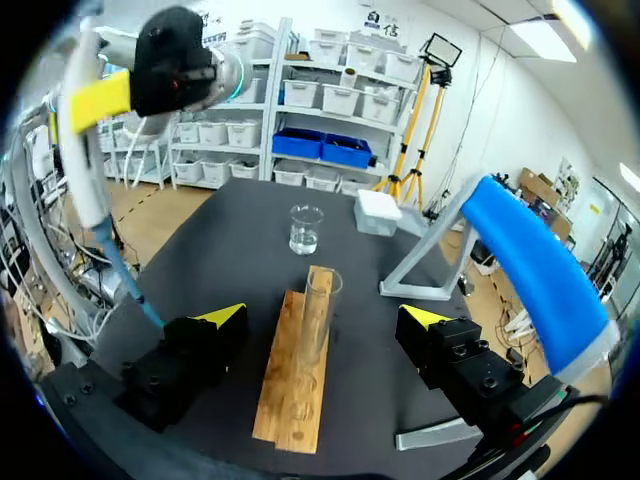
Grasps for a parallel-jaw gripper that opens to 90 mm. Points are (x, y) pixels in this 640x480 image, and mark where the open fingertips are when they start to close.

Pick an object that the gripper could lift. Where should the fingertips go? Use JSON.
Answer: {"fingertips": [[284, 223], [325, 228]]}

